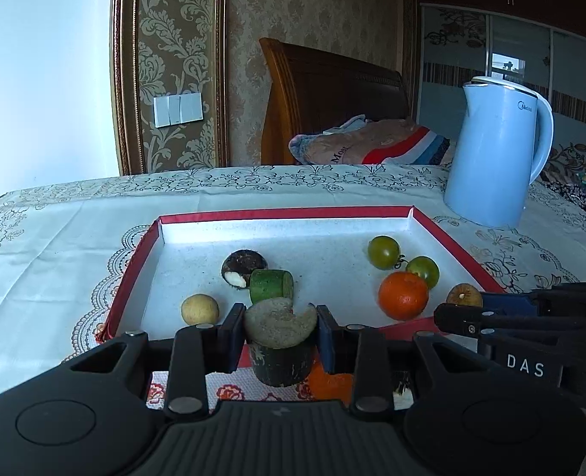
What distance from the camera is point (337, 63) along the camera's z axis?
149.6cm

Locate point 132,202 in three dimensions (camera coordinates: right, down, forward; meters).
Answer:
(-0.249, -0.054, 0.449)

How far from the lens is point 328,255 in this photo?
343mm

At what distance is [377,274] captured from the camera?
31.5 cm

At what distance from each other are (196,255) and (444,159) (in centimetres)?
179.6

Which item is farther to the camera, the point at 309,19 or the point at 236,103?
the point at 309,19

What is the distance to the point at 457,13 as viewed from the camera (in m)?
2.53

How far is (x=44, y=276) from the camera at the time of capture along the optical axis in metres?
0.27

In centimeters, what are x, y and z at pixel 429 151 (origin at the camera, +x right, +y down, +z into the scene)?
(77.3, -48.1, 163.5)

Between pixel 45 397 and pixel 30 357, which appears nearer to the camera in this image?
pixel 45 397

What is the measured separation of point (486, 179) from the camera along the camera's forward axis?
0.43 meters

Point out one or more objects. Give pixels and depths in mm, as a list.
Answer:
- small yellow fruit (199,309): 228 mm
- folded blanket (369,143): 1247 mm
- light blue kettle (496,152): 405 mm
- red tray (283,214): 365 mm
- orange (403,294): 245 mm

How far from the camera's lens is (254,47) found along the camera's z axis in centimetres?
108.1

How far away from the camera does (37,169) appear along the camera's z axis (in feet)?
2.01

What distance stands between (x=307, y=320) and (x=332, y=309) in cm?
14.1

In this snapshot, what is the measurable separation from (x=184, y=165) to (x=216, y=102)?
24.0cm

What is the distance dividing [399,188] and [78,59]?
819 millimetres
